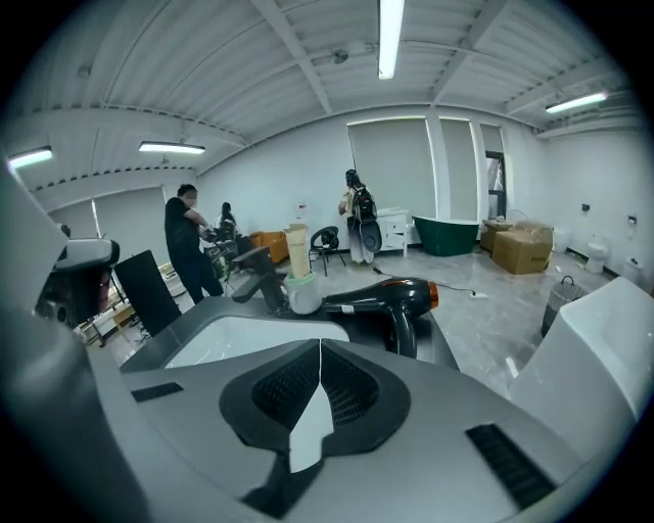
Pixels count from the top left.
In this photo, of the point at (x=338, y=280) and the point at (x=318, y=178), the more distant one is the point at (x=318, y=178).
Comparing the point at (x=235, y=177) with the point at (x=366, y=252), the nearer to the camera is the point at (x=366, y=252).
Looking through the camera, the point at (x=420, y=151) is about 233 cm away.
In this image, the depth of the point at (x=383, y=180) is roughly 273 cm.
